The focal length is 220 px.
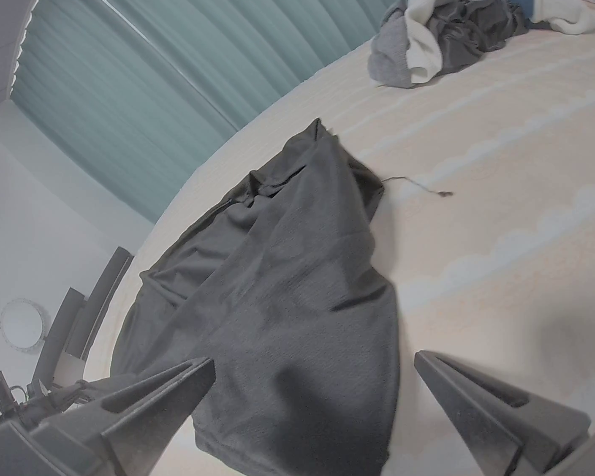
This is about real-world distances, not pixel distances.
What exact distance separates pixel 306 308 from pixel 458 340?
0.257 ft

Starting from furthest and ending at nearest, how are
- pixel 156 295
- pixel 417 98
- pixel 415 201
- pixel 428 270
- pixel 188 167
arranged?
pixel 188 167 > pixel 156 295 > pixel 417 98 > pixel 415 201 > pixel 428 270

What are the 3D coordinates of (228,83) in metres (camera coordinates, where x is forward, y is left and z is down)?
(1.327, 0.488, -1.081)

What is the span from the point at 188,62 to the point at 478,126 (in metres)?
1.799

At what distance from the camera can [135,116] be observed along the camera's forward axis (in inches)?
56.89

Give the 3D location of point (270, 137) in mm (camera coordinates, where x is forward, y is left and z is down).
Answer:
(522, 68, -252)

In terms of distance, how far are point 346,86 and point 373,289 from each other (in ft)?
1.575

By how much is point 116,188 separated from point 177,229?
218.7 centimetres

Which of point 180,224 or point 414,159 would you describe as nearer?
point 414,159

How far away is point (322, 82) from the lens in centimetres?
65.4

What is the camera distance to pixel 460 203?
11.1 cm

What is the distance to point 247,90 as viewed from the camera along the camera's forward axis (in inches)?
53.81

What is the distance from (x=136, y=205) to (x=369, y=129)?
2.718 metres

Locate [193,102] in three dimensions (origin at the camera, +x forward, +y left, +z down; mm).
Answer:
(1416, 781, -1016)

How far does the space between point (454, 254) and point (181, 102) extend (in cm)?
193.1

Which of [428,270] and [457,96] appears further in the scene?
[457,96]

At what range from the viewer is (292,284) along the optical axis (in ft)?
0.427

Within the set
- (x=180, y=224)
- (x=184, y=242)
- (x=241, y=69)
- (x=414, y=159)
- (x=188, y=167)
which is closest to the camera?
(x=414, y=159)

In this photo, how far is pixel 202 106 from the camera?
1.440 meters

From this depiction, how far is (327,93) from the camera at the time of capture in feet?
1.579

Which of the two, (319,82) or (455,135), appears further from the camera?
(319,82)

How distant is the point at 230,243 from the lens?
0.257 m

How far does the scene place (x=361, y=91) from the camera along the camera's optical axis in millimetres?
341
